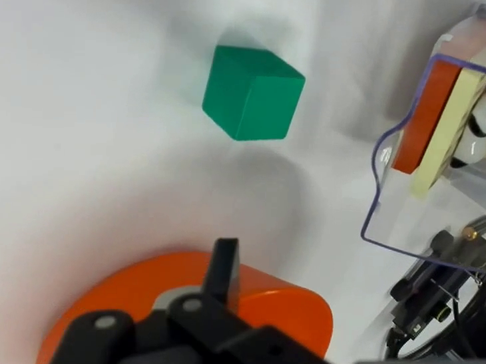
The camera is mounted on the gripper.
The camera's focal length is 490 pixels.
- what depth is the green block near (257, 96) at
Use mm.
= 195
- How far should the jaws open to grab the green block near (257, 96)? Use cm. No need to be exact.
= 4
